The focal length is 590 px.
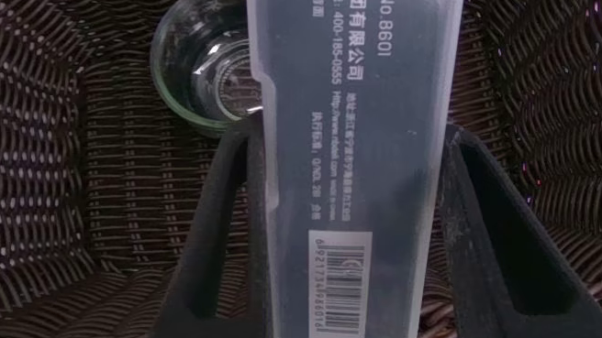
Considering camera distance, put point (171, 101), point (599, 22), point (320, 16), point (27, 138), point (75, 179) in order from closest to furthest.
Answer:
1. point (320, 16)
2. point (599, 22)
3. point (171, 101)
4. point (27, 138)
5. point (75, 179)

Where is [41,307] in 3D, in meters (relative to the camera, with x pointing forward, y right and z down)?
(0.259, -0.113, 0.060)

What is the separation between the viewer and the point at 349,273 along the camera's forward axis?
0.153 m

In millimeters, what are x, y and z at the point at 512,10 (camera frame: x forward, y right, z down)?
(298, 107, -81)

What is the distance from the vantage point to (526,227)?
0.116m

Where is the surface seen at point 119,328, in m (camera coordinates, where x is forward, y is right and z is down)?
(0.238, -0.072, 0.064)

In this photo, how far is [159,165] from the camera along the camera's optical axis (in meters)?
0.325

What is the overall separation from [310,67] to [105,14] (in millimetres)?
226

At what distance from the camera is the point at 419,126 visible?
0.436 feet

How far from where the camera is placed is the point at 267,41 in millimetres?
126

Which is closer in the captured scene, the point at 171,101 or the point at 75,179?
the point at 171,101

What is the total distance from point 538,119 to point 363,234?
0.567 feet

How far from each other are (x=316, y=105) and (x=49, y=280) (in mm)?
202

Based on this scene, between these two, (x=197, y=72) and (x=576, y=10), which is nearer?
(x=576, y=10)

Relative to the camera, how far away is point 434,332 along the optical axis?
0.210 meters

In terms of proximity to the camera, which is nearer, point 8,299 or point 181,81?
point 8,299

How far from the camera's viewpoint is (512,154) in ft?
1.002

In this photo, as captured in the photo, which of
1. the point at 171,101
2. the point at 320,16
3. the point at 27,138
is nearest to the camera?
the point at 320,16

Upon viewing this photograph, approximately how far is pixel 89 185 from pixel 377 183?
0.230m

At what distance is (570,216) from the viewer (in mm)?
256

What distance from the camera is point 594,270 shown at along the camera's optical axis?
219mm

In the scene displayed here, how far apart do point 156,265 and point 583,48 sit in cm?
23.1

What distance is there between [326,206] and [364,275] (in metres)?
0.023
